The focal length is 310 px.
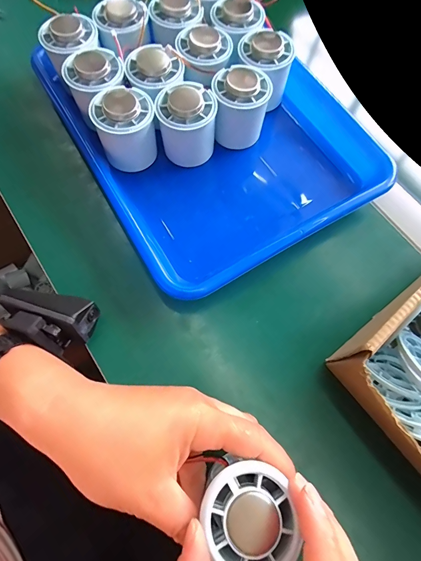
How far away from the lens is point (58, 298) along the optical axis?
24.2 centimetres

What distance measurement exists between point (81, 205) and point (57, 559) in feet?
1.232

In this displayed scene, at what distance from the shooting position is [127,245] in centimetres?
29.7

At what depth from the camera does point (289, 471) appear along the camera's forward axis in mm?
181

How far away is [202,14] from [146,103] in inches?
5.14

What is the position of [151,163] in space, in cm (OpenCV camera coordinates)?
(-5.9, -11.8, 31.0)

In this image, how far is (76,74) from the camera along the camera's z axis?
0.916 ft

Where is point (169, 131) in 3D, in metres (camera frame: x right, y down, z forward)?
(-0.037, -0.136, 0.282)

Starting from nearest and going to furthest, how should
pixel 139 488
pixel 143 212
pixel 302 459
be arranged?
pixel 139 488 < pixel 302 459 < pixel 143 212

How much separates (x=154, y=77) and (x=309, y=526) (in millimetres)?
345

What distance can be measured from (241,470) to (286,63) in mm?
343

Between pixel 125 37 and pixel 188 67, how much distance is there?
72 millimetres

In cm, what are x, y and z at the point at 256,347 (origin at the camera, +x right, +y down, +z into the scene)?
(3.9, 5.7, 26.1)

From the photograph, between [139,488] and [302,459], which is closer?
[139,488]

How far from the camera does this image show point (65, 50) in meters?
0.288

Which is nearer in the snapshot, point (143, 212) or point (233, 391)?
point (233, 391)

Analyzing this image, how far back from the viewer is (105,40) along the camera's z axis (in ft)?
0.995

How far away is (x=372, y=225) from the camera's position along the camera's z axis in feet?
0.991

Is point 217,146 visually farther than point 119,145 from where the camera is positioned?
Yes

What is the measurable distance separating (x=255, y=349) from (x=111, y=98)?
249mm

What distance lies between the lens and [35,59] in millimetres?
326

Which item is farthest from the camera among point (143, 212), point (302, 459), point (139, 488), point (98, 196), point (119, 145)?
point (143, 212)

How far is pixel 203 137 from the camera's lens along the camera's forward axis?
286 mm
